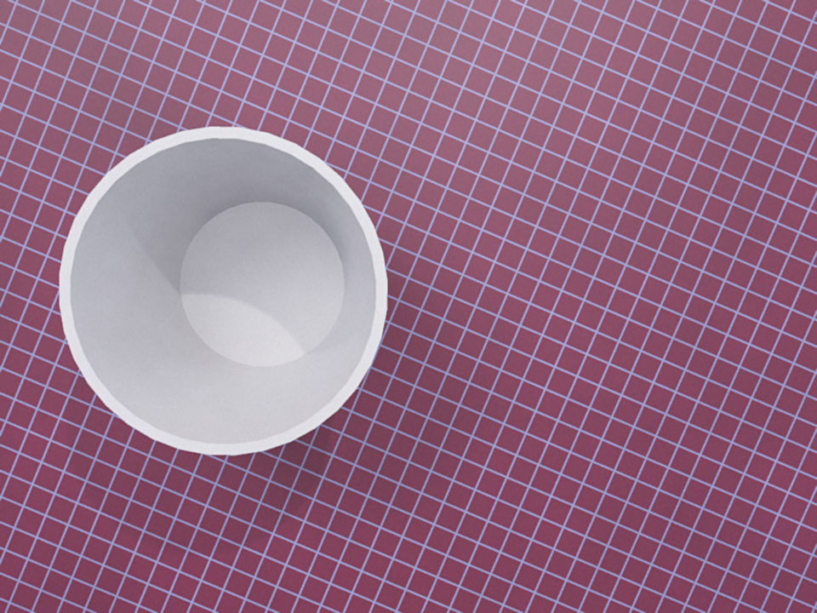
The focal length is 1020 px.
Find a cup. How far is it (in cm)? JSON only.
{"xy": [223, 290], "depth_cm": 35.3}
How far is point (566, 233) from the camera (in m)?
0.356
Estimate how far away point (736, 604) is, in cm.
36.3
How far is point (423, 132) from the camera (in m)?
0.354
